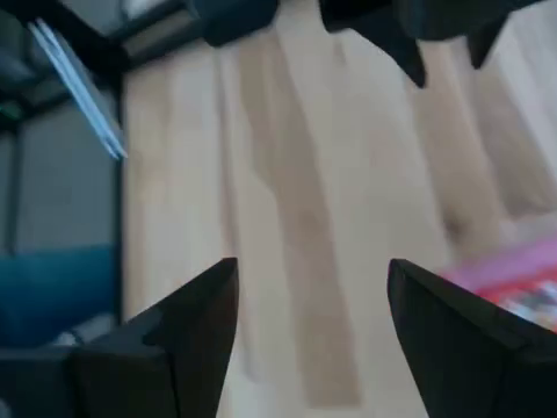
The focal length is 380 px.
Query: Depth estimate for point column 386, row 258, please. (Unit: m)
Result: approx. 0.278 m
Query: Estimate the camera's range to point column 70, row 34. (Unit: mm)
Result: approx. 433 mm
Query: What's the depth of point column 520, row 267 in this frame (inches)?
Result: approx. 9.7 in
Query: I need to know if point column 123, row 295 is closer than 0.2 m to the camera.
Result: no
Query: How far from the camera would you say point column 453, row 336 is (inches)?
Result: approx. 2.8 in
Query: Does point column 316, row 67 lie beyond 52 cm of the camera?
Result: no
